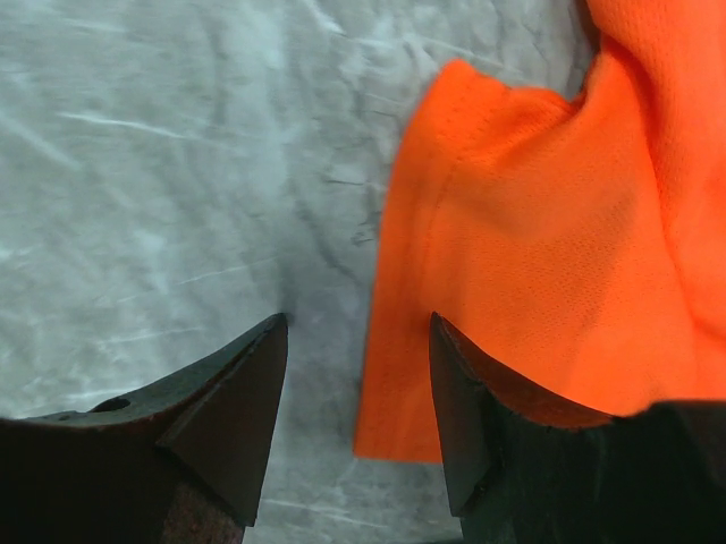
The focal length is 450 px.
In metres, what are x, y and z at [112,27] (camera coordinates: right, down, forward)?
(-0.063, -0.059, 0.107)

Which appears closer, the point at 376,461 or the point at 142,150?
the point at 142,150

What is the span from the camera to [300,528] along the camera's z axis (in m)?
0.212

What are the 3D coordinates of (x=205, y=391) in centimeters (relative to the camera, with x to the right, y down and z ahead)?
(-3.1, 2.3, 8.4)

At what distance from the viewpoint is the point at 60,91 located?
113mm

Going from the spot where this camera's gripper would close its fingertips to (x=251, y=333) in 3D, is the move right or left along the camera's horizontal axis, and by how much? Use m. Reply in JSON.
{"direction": "left", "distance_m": 0.028}

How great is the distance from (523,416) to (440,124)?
0.257ft

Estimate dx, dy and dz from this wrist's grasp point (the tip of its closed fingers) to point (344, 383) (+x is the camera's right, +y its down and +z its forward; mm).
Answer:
(-5, 24, 17)

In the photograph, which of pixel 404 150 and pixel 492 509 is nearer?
pixel 492 509

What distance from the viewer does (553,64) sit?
114 mm

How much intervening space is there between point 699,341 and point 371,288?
0.393ft

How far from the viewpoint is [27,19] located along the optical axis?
0.347 feet

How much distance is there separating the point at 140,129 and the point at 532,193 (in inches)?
4.21

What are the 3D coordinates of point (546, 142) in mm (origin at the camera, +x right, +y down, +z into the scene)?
(45, -33, 115)

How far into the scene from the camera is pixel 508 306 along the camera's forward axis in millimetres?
147

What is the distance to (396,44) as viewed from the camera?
11.1 centimetres

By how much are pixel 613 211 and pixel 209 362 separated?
11.5 cm

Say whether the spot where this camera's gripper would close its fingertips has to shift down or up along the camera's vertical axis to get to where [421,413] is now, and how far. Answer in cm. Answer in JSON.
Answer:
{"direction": "down", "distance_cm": 3.7}

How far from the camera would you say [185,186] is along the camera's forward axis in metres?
0.127

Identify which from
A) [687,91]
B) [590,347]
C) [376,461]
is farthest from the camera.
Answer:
[376,461]

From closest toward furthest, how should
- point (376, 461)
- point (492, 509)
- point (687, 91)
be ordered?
point (492, 509), point (687, 91), point (376, 461)

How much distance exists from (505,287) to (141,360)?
0.129 m

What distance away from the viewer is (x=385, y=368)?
6.37 inches

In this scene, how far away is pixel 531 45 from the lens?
0.112 meters

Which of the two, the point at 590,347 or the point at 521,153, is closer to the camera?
the point at 521,153

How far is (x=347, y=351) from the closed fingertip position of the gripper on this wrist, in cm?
1.5

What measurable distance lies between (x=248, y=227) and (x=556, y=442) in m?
0.109
